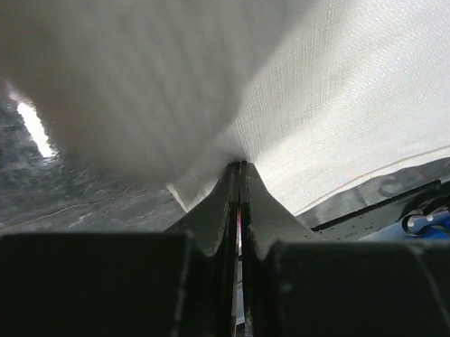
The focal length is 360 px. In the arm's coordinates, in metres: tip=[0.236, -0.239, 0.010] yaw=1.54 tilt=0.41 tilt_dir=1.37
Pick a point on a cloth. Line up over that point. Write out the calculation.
Cloth: at (338, 48)
Where the gripper would land: (238, 167)
Offset right in the picture ~ 0.035 m
Offset up in the picture ~ 0.054 m
Picture right, in the arm's axes = (cos(yaw), sin(yaw)) = (cos(1.54), sin(1.54)) = (0.031, 1.000)
Picture up, in the arm's axes = (-sin(yaw), cos(yaw)) = (-1.000, 0.031)
Move = offset right * picture right + offset up * picture up = 0.035 * (0.031, 1.000) + 0.054 * (-1.000, 0.031) = (-0.053, 0.037) m
Target = tip + move = (0.236, -0.239) + (-0.053, 0.037) = (0.183, -0.202) m
Length of the move = sqrt((-0.053)**2 + 0.037**2) = 0.065 m
Lined up to begin with (within 0.02 m)? 0.065 >= 0.02, so no
